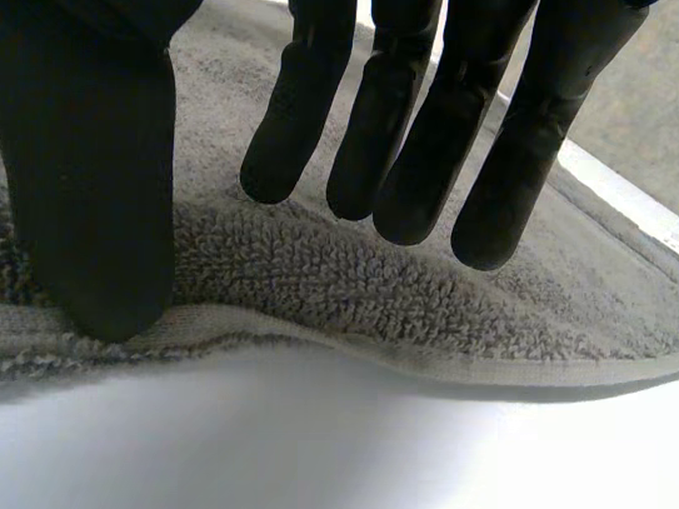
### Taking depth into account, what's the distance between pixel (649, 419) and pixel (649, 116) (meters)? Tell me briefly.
Somewhere around 0.592 meters.

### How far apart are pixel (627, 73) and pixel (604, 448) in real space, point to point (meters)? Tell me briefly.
Roughly 0.662 meters.

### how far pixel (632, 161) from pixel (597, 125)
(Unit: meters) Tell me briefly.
Approximately 0.074 meters.

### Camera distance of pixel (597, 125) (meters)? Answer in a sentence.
I'd say 0.686 meters.

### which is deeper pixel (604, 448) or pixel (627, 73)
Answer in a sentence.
Pixel (627, 73) lies farther out.

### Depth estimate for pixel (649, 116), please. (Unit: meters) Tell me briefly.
Approximately 0.632 meters.

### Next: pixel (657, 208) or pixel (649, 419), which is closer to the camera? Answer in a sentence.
Pixel (649, 419) is nearer.

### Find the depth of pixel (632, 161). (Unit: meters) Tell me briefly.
Maybe 0.647 meters.

